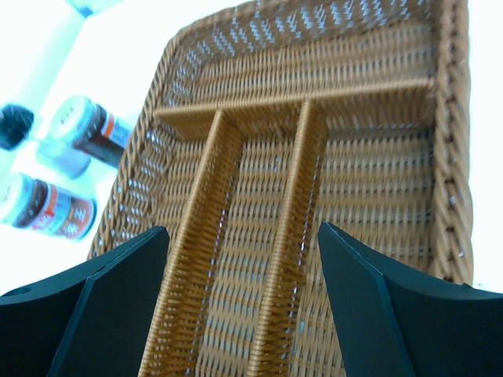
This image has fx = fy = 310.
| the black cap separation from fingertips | 39 cm |
